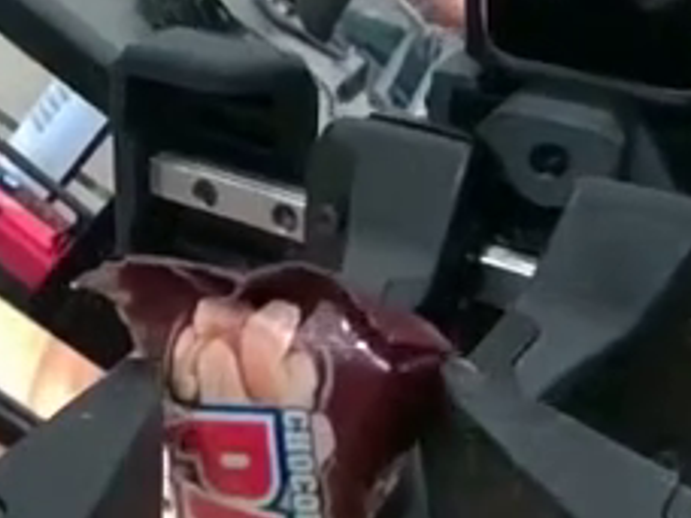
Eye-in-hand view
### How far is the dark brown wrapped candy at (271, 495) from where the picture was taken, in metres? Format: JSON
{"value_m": 0.100}

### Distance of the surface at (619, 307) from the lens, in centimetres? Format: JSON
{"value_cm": 14.7}

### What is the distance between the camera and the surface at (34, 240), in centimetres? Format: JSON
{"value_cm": 155.9}

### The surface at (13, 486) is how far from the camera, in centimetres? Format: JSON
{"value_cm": 7.1}

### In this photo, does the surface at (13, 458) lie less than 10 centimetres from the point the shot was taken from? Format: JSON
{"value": true}

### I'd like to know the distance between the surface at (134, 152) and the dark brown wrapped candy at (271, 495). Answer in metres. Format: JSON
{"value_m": 0.123}

